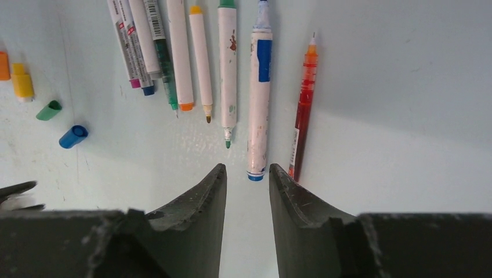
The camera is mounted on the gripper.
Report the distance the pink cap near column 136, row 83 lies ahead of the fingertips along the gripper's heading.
Approximately 9.5 centimeters
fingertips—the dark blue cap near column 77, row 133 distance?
Approximately 21.4 centimeters
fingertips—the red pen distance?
Approximately 8.6 centimeters
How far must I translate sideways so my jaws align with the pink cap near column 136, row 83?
Left by 9.7 centimeters
